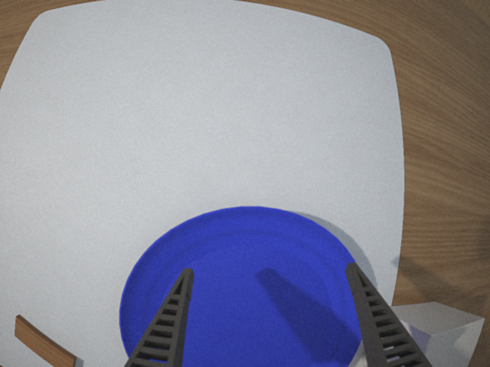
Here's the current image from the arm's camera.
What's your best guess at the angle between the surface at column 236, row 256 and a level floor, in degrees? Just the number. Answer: 0
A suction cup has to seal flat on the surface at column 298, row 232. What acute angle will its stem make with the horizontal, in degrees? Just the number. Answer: 68
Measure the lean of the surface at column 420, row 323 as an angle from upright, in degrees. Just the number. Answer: 0
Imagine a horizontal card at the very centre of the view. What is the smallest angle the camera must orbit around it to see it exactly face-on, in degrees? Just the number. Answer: 9
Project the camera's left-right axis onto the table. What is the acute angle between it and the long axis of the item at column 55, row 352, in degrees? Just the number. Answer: 23
